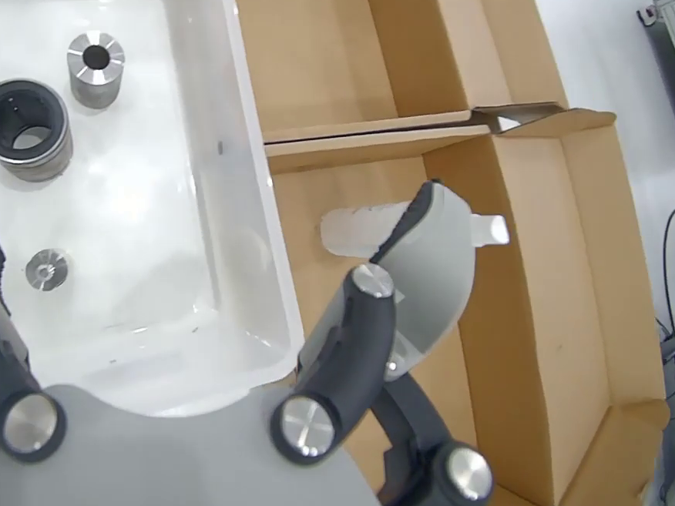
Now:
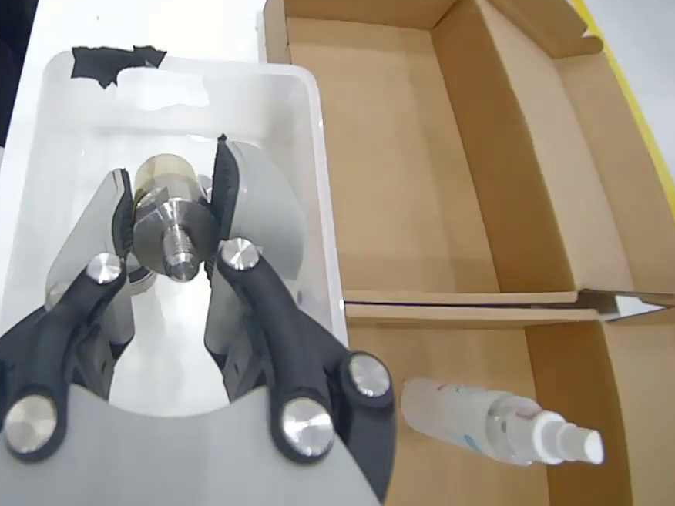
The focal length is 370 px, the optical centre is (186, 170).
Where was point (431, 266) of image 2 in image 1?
[341, 109]
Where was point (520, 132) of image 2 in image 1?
out of view
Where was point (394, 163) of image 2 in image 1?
[303, 12]
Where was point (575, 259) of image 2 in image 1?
[468, 82]
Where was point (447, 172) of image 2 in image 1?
[352, 17]
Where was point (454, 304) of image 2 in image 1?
[364, 131]
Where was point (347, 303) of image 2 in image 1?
[269, 146]
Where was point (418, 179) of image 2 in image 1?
[326, 26]
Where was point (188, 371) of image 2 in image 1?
[122, 241]
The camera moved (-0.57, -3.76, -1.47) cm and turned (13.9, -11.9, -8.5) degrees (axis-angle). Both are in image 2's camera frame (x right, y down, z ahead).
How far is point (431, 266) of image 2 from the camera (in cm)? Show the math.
Same point in image 1: (341, 109)
Lens distortion: too large to triangulate
Depth by eye ≈ 31.8 cm
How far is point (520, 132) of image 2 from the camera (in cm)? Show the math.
Same point in image 1: out of view, so can't triangulate
Depth by eye ≈ 30.9 cm
